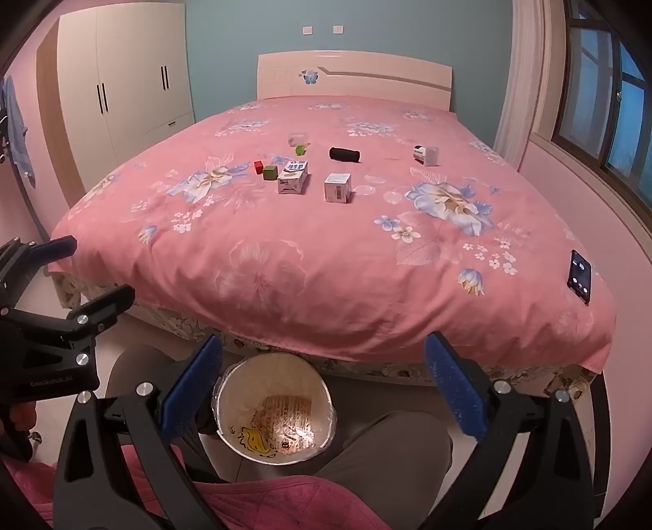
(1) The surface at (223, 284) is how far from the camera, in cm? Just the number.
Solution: 38.5
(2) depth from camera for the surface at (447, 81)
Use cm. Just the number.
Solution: 152.6
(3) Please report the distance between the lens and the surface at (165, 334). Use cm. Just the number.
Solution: 83.5
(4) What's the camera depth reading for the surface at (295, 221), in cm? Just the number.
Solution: 42.7
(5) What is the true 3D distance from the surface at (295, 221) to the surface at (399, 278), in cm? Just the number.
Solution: 20.1
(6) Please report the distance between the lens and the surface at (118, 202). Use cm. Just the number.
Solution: 52.7
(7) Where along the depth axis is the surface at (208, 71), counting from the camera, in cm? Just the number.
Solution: 183.0
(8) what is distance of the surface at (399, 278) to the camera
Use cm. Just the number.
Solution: 35.1
